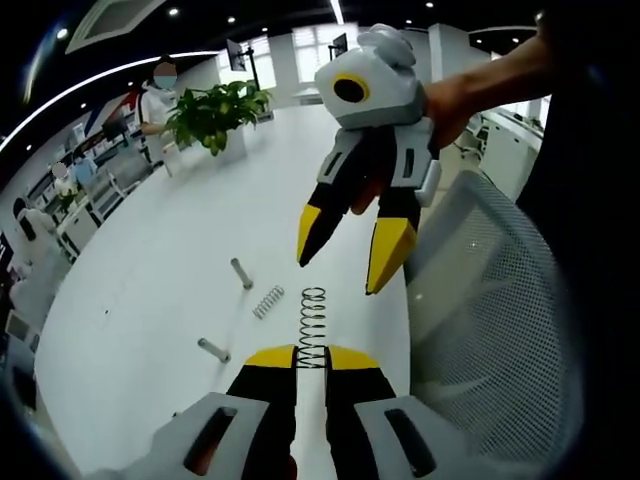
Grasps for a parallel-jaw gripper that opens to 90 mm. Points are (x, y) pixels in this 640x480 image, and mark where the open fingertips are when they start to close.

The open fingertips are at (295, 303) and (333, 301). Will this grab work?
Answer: Yes

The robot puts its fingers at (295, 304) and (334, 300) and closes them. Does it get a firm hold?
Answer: Yes

